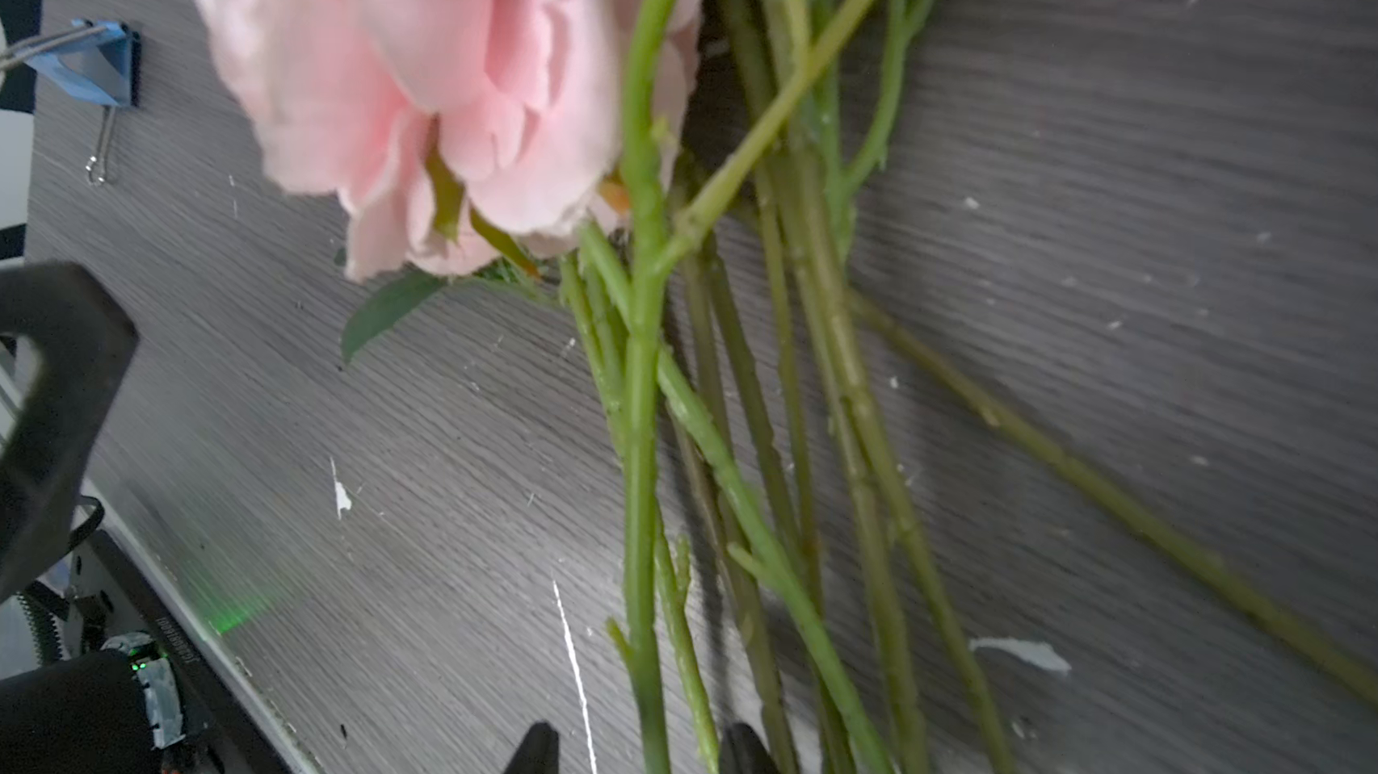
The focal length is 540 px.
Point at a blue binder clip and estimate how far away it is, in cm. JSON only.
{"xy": [82, 56], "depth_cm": 24.8}
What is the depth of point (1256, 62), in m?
0.085
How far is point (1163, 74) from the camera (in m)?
0.090
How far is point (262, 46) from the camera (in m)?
0.061
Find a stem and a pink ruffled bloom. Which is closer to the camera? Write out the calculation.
Stem: at (1203, 563), depth: about 9.0 cm
Pink ruffled bloom: at (384, 56), depth: about 6.2 cm
Comparison: 6.2 < 9.0
Closer to the camera: pink ruffled bloom
